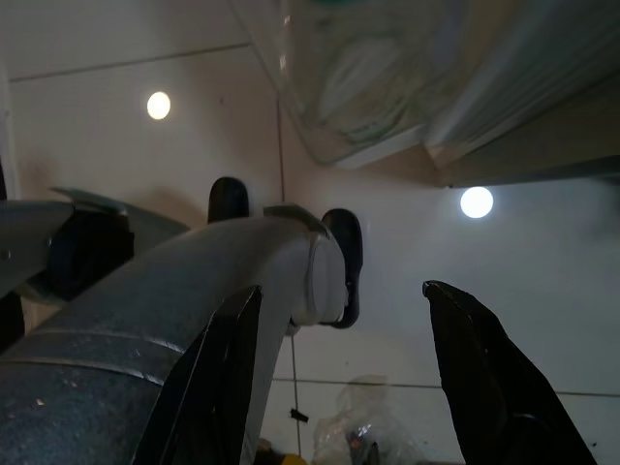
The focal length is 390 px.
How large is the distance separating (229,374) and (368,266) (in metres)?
0.560

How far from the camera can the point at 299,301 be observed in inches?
11.71

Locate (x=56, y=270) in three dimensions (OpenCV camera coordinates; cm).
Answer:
(-21.8, 3.6, 33.6)

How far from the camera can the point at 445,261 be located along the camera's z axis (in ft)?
1.969

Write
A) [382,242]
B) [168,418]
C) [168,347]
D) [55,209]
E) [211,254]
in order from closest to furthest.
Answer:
[168,418] → [168,347] → [211,254] → [55,209] → [382,242]

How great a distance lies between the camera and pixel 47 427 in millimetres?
105

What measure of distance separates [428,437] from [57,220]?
1.959ft

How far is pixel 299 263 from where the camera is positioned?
0.876 feet

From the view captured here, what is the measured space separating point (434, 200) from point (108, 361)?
0.544 meters

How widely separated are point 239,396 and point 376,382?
598 millimetres

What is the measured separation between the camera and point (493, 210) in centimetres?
58.1

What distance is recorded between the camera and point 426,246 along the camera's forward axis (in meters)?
0.604

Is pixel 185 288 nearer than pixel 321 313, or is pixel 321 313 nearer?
pixel 185 288

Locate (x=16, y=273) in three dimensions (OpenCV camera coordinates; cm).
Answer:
(-23.5, 3.6, 31.2)

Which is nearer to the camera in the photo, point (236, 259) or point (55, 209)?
point (236, 259)

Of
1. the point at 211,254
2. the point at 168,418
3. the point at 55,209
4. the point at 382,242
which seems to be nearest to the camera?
the point at 168,418

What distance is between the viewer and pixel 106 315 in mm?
141

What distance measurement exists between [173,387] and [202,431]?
10 millimetres

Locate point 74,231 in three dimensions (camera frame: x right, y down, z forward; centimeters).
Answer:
(-21.0, 0.2, 34.6)

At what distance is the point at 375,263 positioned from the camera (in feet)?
2.047

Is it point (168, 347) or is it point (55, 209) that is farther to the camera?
point (55, 209)

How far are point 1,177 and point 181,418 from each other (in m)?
0.891

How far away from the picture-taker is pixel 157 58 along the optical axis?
665mm
